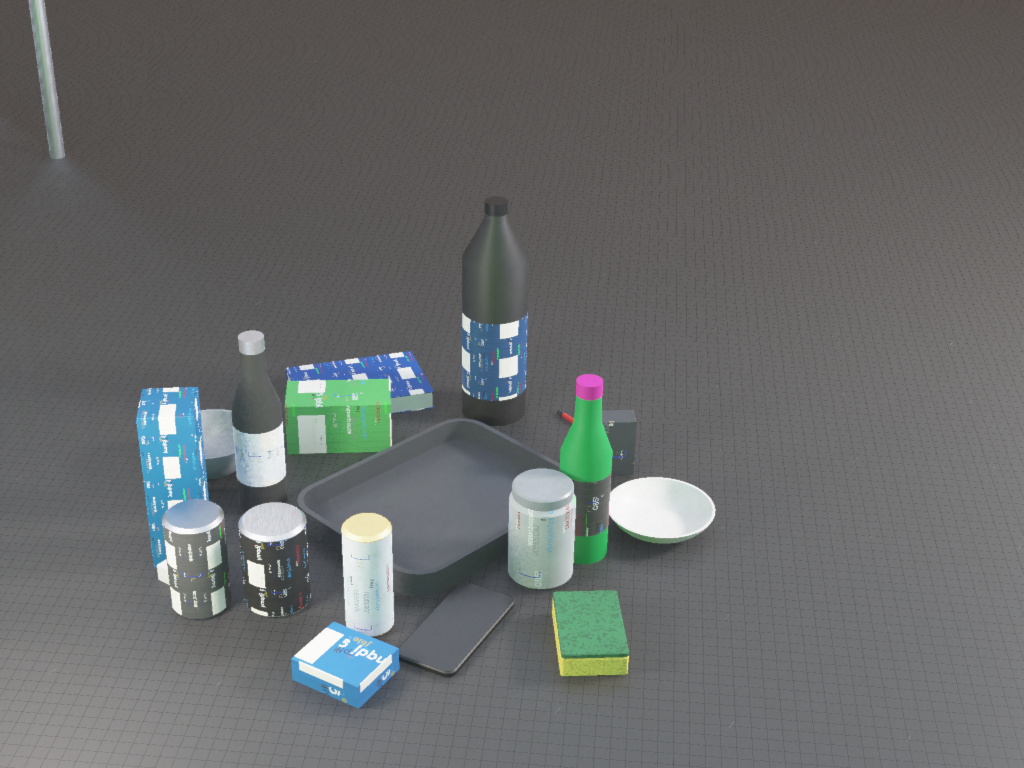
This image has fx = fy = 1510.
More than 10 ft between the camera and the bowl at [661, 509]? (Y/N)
N
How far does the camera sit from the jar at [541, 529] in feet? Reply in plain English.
About 5.5 ft from the camera.
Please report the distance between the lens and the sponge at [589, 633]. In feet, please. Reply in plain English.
About 5.3 ft.
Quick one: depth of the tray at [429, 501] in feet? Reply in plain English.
6.2 ft, roughly.
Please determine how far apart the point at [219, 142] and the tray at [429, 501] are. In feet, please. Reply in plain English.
roughly 4.5 ft
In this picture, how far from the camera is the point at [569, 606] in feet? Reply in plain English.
The camera is 5.4 ft from the point at [569, 606].
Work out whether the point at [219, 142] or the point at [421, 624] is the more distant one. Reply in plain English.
It would be the point at [219, 142].
